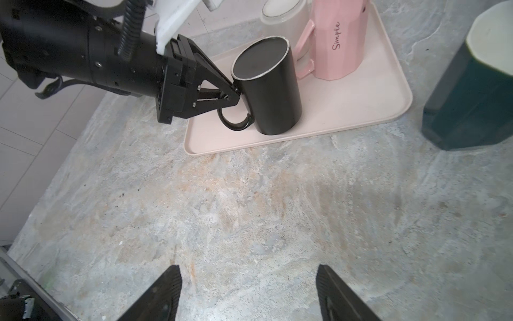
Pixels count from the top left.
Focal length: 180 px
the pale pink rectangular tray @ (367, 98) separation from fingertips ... 30 cm
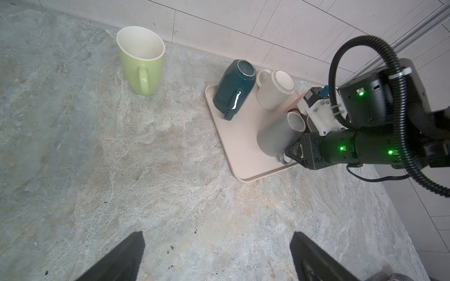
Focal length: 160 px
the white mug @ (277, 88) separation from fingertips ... 43 cm
